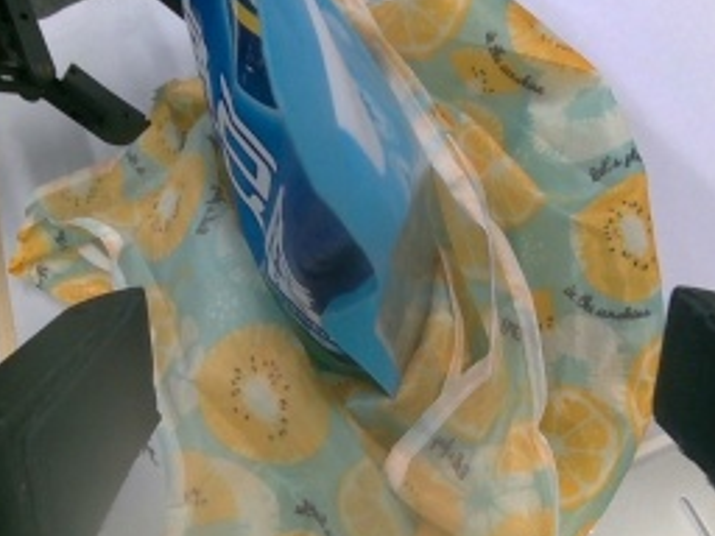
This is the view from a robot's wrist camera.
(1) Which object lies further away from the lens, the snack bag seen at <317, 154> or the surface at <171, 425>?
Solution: The surface at <171, 425> lies farther out.
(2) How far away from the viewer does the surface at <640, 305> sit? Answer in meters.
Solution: I'd estimate 0.222 m.
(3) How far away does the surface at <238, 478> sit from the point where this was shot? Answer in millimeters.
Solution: About 204 mm.
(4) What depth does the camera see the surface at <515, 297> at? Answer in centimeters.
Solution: Somewhere near 21.8 cm.
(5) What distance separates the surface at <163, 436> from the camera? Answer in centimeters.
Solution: Estimated at 21.1 cm.
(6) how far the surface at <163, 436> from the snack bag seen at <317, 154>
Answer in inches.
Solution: 4.9 in or so.
